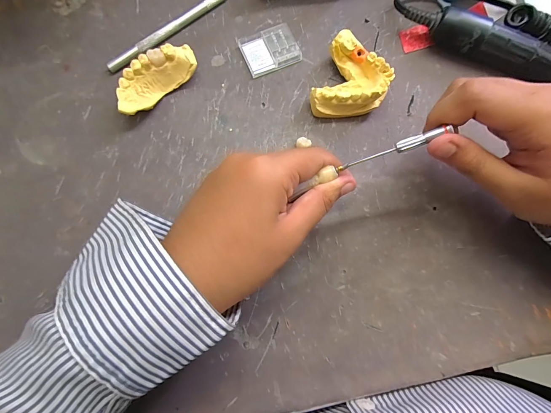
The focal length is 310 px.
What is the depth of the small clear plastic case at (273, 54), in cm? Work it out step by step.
Edge pixels: (244, 60), (296, 41)
Real size across the view ≈ 4.5 cm
Size in the image = √((296 − 244)² + (60 − 41)²) = 55 px
Depth = focal length × real size / size in the image = 310 × 4.5 / 55 = 25.4 cm
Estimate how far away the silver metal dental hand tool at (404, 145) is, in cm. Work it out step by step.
Edge pixels: (336, 169), (457, 127)
Real size across the view ≈ 7.3 cm
Size in the image = √((457 − 336)² + (169 − 127)²) = 128 px
Depth = focal length × real size / size in the image = 310 × 7.3 / 128 = 17.7 cm
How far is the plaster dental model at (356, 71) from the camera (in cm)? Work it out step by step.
Edge pixels: (354, 35), (314, 116)
Real size across the view ≈ 7.0 cm
Size in the image = √((354 − 314)² + (116 − 35)²) = 90 px
Depth = focal length × real size / size in the image = 310 × 7.0 / 90 = 24.1 cm
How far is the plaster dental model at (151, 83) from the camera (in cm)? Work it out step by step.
Edge pixels: (117, 108), (192, 50)
Real size across the view ≈ 7.3 cm
Size in the image = √((192 − 117)² + (108 − 50)²) = 95 px
Depth = focal length × real size / size in the image = 310 × 7.3 / 95 = 23.8 cm
